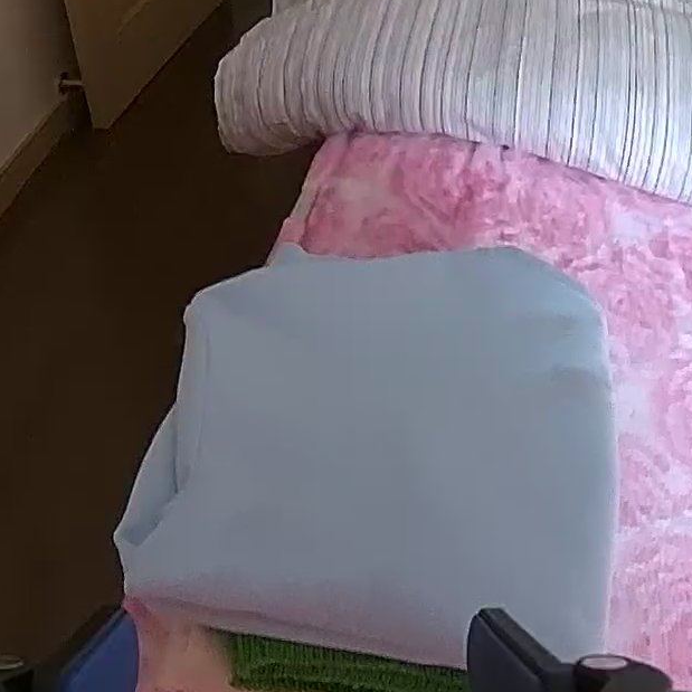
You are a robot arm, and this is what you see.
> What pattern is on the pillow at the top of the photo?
Thin stripes
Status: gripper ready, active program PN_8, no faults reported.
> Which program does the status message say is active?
The active program is PN_8.
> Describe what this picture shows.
A folded pale blue cloth item lies on top of a green one on a bed, with a pillow behind it and a dark floor to the left.
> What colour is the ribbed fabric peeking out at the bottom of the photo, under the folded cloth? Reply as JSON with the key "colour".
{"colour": "green"}
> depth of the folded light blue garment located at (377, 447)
406 millimeters
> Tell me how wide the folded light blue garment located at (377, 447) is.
243 millimeters
